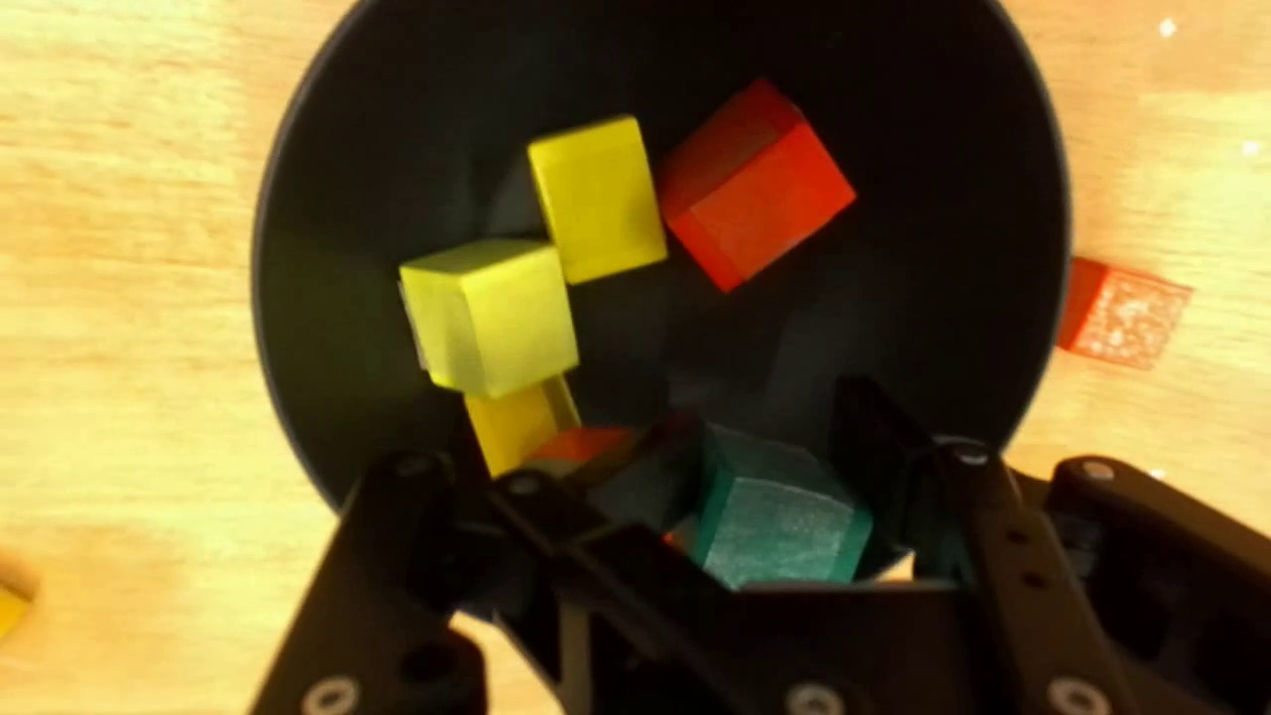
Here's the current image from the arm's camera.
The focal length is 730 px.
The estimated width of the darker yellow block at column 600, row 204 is 2.9 centimeters.
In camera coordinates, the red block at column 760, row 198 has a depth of 18.4 centimeters.
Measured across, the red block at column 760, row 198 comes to 4.2 centimeters.
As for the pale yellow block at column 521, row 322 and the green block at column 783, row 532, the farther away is the pale yellow block.
